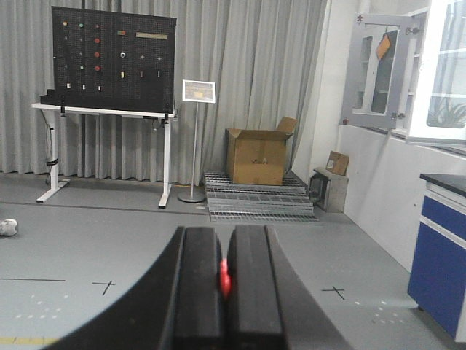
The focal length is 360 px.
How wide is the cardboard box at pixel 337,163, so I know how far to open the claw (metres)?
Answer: 0.19 metres.
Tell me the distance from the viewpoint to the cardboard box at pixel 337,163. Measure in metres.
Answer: 3.43 metres.
